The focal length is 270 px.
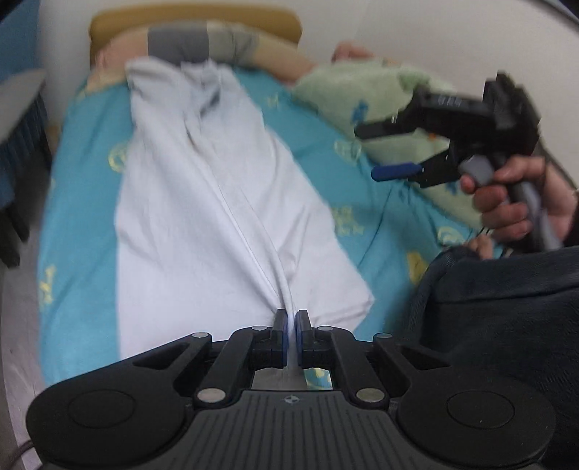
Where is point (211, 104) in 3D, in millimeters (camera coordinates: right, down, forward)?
(-142, -242, 442)

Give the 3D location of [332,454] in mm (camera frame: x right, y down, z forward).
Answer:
(8, 42, 39)

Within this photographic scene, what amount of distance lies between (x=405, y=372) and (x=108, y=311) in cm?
26.2

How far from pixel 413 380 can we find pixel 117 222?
12.86 inches

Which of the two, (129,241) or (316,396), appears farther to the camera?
(129,241)

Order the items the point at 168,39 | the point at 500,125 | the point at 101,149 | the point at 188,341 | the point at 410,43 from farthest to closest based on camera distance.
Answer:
1. the point at 410,43
2. the point at 168,39
3. the point at 101,149
4. the point at 500,125
5. the point at 188,341

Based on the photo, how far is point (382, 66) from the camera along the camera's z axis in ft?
1.76

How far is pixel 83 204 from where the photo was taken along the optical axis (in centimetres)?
29.0

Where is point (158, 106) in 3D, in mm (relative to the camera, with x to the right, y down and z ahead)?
(-229, -229, 397)

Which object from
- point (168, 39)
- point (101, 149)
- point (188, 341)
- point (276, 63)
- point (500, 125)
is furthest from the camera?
point (276, 63)

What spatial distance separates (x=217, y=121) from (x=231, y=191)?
0.20 meters

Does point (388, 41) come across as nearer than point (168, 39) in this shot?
No

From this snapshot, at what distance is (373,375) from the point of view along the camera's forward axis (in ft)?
0.22

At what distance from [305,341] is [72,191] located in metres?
0.40

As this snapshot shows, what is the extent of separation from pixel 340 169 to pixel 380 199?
3.29 inches

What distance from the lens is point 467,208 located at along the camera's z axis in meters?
0.45

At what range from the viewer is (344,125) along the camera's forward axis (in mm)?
573

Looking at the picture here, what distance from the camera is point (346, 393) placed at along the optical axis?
0.06m

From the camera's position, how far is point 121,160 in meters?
0.34

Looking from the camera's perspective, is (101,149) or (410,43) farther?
(410,43)

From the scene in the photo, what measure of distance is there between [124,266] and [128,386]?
23.2 cm

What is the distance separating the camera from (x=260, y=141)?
1.328 feet

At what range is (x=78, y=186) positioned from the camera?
0.31 meters
